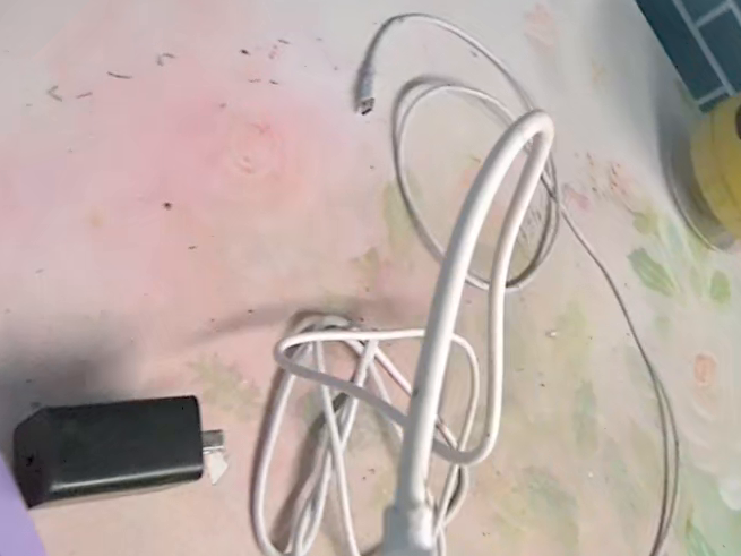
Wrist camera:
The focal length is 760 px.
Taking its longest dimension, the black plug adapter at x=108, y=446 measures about 6.0 cm.
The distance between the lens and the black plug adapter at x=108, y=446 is 24.0 cm.
